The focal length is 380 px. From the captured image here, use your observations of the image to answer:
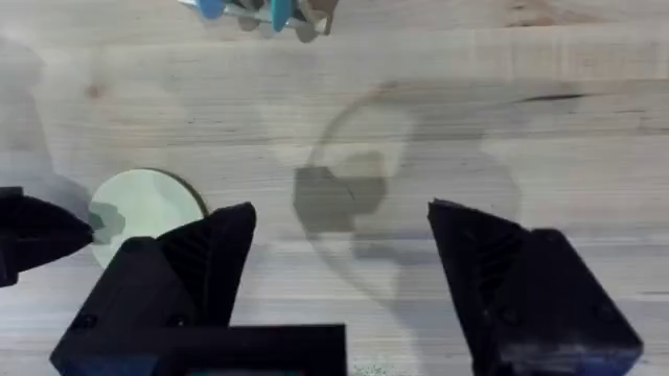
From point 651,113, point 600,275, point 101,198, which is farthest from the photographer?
point 101,198

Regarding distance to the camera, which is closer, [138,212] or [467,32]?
[467,32]

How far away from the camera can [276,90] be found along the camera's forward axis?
13.23 inches

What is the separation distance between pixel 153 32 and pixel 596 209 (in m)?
0.416

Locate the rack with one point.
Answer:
(266,13)

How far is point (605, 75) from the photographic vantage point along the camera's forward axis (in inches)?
12.36

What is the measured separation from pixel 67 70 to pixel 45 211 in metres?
0.132

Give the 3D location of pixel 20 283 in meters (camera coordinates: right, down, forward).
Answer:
(-0.318, 0.101, 0.381)

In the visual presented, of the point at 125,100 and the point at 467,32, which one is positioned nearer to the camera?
the point at 467,32

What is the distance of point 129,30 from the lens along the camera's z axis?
1.110ft

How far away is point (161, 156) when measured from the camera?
35.2 cm

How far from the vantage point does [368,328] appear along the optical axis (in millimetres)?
360

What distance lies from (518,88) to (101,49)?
0.367 metres

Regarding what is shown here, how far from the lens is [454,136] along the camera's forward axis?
1.083 feet

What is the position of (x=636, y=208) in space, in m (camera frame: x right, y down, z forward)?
(0.255, 0.022, 0.327)

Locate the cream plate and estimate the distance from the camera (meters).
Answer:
[146,209], 0.359 meters

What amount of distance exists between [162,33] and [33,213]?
0.182 m

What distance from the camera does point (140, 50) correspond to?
34.0 centimetres

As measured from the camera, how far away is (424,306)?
1.160 ft
